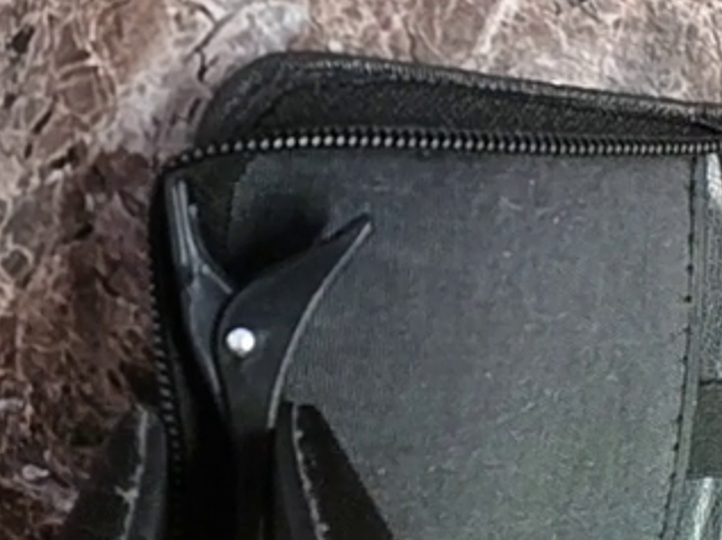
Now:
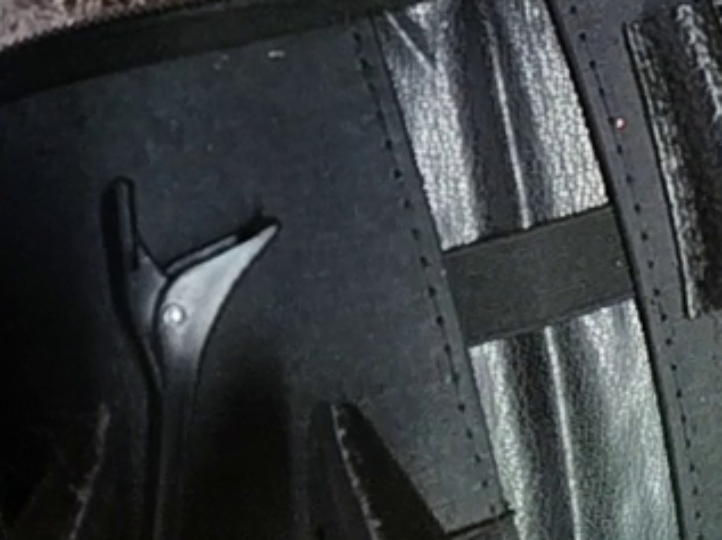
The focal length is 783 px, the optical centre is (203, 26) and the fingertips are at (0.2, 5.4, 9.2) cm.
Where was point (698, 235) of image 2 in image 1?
out of view
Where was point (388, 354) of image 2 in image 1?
[631, 470]
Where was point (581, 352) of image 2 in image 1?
out of view
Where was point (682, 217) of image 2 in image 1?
out of view
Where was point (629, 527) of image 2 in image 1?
out of view
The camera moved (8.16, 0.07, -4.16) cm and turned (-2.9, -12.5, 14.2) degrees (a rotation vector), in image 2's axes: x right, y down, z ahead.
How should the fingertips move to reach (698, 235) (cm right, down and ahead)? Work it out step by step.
Same point in image 1: out of view, so can't triangulate
Depth by eye ≈ 11.3 cm
Right of the camera ≈ 8.5 cm
Down from the camera ≈ 3.6 cm
From the fingertips = (right, down, depth) - fingertips = (8.5, 3.6, 11.3) - (0.2, 5.4, 9.2) = (8.3, -1.8, 2.1) cm
Is that point where the fingertips would close? no
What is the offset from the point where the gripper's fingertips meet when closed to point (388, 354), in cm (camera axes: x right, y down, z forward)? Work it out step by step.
Same point in image 1: (631, 470)
Lens distortion: too large to triangulate
Depth by eye ≈ 12.2 cm
Right of the camera ≈ 3.1 cm
Down from the camera ≈ 5.5 cm
From the fingertips = (right, down, depth) - fingertips = (3.1, 5.5, 12.2) - (0.2, 5.4, 9.2) = (2.9, 0.1, 3.0) cm
Is that point where the fingertips would close? no
